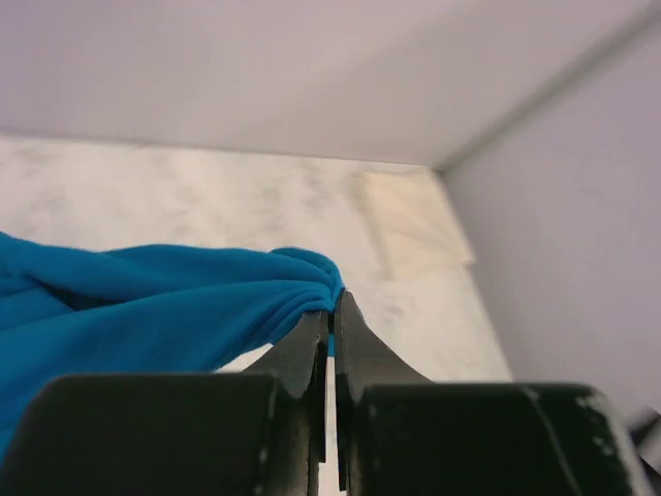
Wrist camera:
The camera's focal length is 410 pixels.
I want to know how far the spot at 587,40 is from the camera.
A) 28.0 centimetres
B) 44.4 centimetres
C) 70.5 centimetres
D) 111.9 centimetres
C)
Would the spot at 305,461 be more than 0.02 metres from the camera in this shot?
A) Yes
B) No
A)
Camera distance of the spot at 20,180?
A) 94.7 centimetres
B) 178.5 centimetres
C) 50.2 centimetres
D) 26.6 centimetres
C)
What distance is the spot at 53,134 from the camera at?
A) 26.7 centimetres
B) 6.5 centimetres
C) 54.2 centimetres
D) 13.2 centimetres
C)
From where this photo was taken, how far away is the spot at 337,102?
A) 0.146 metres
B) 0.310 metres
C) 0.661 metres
C)
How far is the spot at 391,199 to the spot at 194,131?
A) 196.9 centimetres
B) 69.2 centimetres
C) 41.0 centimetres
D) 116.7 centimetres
C)
